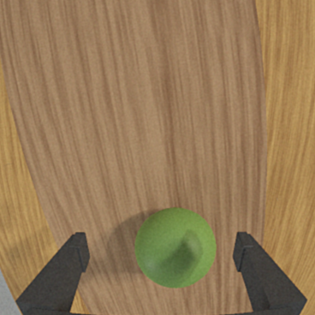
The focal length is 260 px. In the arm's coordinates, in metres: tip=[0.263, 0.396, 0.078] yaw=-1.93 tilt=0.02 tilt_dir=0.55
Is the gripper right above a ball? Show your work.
Ball: pixel (175, 247)
Spot straight below the gripper: (162, 184)
Error right in the image: about 0.009 m
Error up in the image: about -0.020 m
Image right, in the arm's axes = (cos(yaw), sin(yaw)) = (cos(-1.93), sin(-1.93)) = (-0.352, -0.936)
Image up, in the arm's axes = (-sin(yaw), cos(yaw)) = (0.936, -0.352)
Move = error right * image right + error up * image up = 0.009 * (-0.352, -0.936) + (-0.020) * (0.936, -0.352) = (-0.022, -0.001) m
Target = tip + move = (0.263, 0.396) + (-0.022, -0.001) = (0.241, 0.395) m
Length of the move = sqrt((-0.022)^2 + (-0.001)^2) = 0.022 m
Lined up (within 0.02 m)? 0.022 >= 0.02, so no
